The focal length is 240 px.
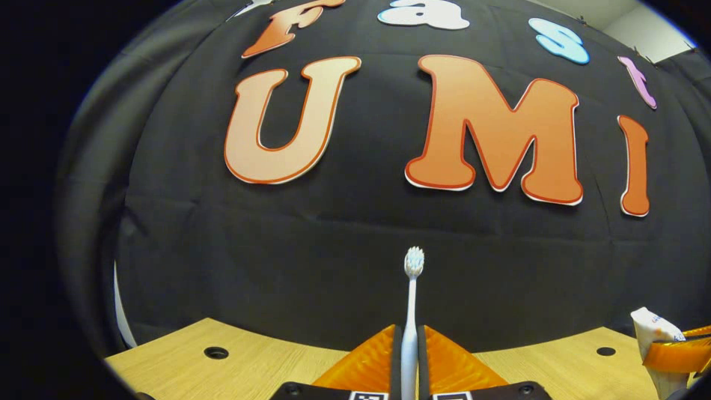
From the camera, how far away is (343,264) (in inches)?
16.89

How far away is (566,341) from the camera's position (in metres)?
0.303

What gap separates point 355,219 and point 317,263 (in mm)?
120

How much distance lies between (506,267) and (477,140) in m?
0.283

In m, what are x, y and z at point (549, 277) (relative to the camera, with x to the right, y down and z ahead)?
(0.406, 0.183, 0.359)

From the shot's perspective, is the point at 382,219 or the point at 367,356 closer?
the point at 367,356

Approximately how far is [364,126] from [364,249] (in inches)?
10.04

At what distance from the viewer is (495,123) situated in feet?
1.267

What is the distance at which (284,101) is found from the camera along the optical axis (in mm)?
487

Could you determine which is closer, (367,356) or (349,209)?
(367,356)

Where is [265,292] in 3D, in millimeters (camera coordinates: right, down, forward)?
(-202, 214, 453)

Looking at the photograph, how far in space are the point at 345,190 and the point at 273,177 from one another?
0.495ft

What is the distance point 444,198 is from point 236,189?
423 millimetres

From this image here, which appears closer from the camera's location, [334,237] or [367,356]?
[367,356]

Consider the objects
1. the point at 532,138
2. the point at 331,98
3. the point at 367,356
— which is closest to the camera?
the point at 367,356

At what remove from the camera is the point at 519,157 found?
0.370 m

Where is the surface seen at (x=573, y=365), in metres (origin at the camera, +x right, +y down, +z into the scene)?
(0.416, 0.377, 0.206)

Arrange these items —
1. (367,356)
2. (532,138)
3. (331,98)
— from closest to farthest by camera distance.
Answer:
(367,356) → (532,138) → (331,98)

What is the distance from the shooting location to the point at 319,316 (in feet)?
1.421

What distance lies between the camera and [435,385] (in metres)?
0.058

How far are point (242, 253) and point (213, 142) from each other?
1.010 feet

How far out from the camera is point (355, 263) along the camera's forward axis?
42.5 centimetres

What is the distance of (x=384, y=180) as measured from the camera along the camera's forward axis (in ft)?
1.375
